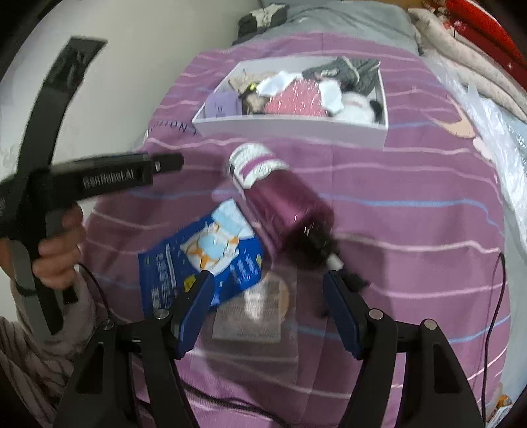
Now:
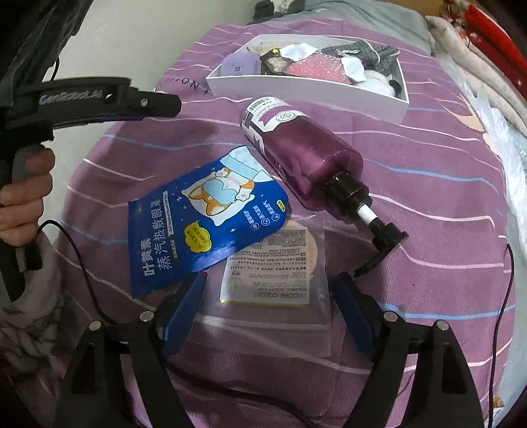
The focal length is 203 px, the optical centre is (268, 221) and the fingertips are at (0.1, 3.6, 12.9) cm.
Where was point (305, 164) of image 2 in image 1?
[279, 221]
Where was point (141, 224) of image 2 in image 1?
[149, 274]
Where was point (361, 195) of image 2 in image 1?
[330, 248]
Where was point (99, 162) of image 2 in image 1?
[106, 212]
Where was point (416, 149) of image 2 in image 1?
[396, 179]
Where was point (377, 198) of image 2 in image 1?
[350, 241]
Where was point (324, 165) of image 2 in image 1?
[296, 222]
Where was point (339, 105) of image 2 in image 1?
[319, 137]
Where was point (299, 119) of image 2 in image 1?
[273, 174]
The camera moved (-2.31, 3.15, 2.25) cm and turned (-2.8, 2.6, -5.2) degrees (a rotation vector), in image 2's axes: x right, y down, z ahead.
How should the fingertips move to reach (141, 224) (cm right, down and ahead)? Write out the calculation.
Same point in image 1: (149, 274)
Lens distortion: too large to triangulate
Depth by eye ≈ 14.3 cm
Right of the camera ≈ -10.5 cm
Down from the camera ≈ 0.2 cm
Offset = (right, down, depth) − fingertips = (-10.5, 0.2, 14.3) − (0.1, 3.6, 12.9) = (-10.6, -3.4, 1.4) cm
If I closed now, would that point be between the fingertips? no
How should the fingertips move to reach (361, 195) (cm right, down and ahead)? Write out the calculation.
Same point in image 1: (330, 248)
Lens distortion: small
Without the rotation = (330, 248) rotated by (2.8, -2.6, 5.2) degrees = (318, 243)
Shift in y = 243 − 195 = 48 px
Pixels from centre = 243 − 221 = 22 px
Depth = (focal length × move down − pixels from centre × move ahead) ÷ shift = (203 × 3.15 − 22 × 2.25) ÷ 48 = (639.45 − 49.5) ÷ 48 = 589.95 ÷ 48 = 12.3 cm
Right of the camera ≈ 6.2 cm
Down from the camera ≈ -1.7 cm
Offset = (right, down, depth) − fingertips = (6.2, -1.7, 12.3) − (0.1, 3.6, 12.9) = (6.1, -5.3, -0.6) cm
If I closed now, would that point be between the fingertips? no
